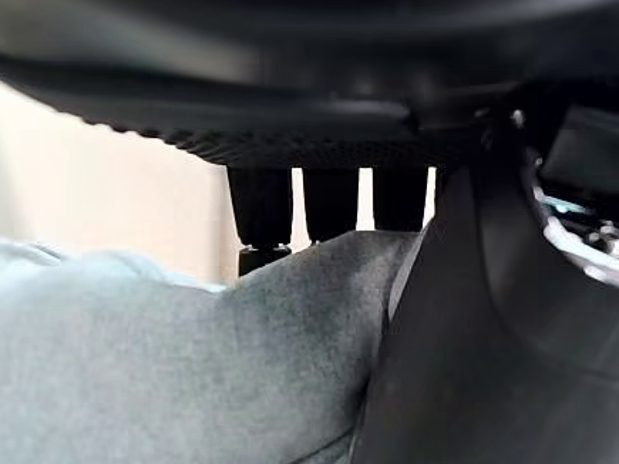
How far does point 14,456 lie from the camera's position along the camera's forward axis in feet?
0.39

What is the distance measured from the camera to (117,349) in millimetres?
117

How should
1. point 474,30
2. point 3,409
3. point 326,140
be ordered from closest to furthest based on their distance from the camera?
point 474,30 < point 326,140 < point 3,409

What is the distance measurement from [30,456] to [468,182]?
123mm

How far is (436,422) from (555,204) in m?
0.04

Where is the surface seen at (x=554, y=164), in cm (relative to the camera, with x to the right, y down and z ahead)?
(3.4, -0.9, 5.6)

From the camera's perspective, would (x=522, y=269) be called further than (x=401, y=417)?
No

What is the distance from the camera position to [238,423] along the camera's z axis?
0.10 metres

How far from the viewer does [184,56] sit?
0.178 feet

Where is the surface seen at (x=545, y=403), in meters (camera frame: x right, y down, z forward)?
(0.035, 0.025, 0.060)

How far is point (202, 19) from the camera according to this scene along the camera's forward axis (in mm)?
52

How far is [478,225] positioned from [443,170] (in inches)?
0.90

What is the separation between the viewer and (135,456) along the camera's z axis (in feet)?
0.36

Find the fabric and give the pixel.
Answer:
(113,399)

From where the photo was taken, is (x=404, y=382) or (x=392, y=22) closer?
(x=392, y=22)

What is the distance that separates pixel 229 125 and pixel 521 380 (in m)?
0.06

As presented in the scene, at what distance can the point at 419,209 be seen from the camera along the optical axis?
0.406 feet

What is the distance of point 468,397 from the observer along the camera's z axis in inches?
2.63
